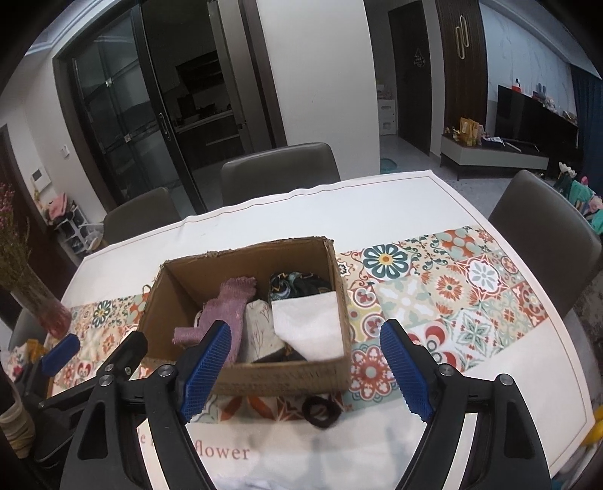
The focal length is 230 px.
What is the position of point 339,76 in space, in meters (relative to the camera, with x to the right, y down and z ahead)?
(0.199, -1.051, 1.014)

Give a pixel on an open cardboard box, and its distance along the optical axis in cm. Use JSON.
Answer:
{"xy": [286, 377], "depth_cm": 19.1}

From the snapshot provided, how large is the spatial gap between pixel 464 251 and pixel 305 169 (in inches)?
19.80

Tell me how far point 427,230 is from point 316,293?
339 mm

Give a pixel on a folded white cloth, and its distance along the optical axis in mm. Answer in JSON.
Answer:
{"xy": [309, 324], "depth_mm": 251}

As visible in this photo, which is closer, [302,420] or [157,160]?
[302,420]

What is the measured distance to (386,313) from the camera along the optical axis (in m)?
0.35

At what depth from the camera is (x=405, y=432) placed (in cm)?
21.7

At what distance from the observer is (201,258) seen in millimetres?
283

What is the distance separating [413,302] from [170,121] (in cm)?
168.9

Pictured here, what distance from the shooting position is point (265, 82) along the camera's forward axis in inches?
39.91

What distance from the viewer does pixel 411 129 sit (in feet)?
8.65

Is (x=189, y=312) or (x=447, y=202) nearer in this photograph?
(x=189, y=312)

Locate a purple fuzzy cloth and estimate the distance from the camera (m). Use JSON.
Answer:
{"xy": [226, 305], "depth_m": 0.300}

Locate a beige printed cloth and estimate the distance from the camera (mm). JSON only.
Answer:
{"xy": [260, 331], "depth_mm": 280}

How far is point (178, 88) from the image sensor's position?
7.834 ft

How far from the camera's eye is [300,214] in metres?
0.58

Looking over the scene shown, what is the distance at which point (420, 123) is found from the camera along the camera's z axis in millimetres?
2370

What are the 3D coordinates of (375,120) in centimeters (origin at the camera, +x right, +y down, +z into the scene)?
(44.3, -87.8, 122.2)

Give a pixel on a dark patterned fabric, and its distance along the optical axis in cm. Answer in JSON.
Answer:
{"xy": [297, 282], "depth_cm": 28.0}

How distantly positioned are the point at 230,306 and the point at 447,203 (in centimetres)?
57.5

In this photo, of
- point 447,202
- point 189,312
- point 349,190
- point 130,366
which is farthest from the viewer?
point 349,190

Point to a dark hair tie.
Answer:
(320, 411)
